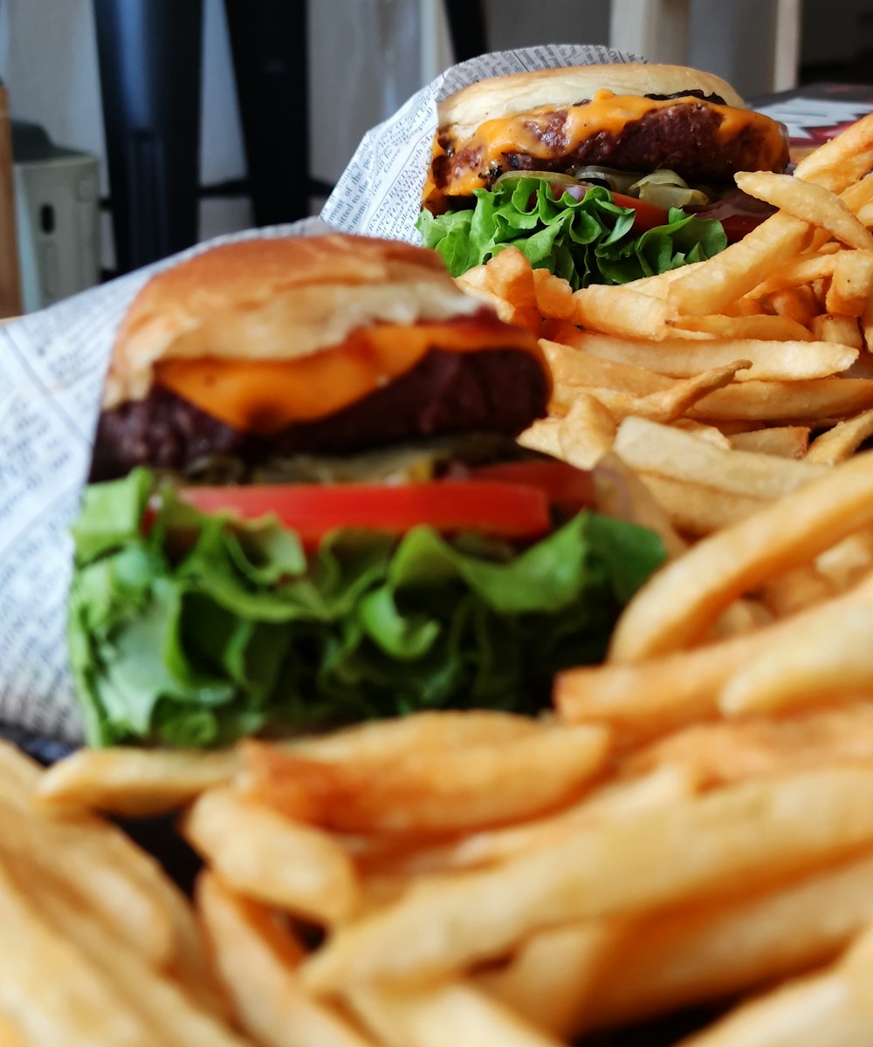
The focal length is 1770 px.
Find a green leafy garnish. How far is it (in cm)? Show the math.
Position in the image: (324, 619)
Edge pixels: (68, 628), (634, 591)
Apparent span = √((634 - 68)² + (628 - 591)²) = 567 px
True span ≈ 11.5 cm
Distance = focal length · true span / apparent span = 1770 · 11.5 / 567 = 35.9 cm
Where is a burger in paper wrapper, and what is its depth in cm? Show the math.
Position in the image: (329, 503)
Edge pixels: (82, 508), (656, 541)
Apparent span = √((656 - 82)² + (541 - 508)²) = 575 px
True span ≈ 12.0 cm
Distance = focal length · true span / apparent span = 1770 · 12.0 / 575 = 36.9 cm
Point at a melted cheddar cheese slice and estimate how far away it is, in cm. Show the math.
Position in the image: (325, 372)
Edge pixels: (165, 387), (526, 331)
Apparent span = √((526 - 165)² + (387 - 331)²) = 365 px
True span ≈ 7.7 cm
Distance = focal length · true span / apparent span = 1770 · 7.7 / 365 = 37.3 cm
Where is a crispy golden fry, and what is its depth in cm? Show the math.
Position in the image: (429, 783)
Edge pixels: (246, 792), (605, 761)
Apparent span = √((605 - 246)² + (792 - 761)²) = 360 px
True span ≈ 6.2 cm
Distance = focal length · true span / apparent span = 1770 · 6.2 / 360 = 30.5 cm
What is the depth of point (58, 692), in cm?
38.6
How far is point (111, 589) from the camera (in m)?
0.357
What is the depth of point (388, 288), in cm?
38.5
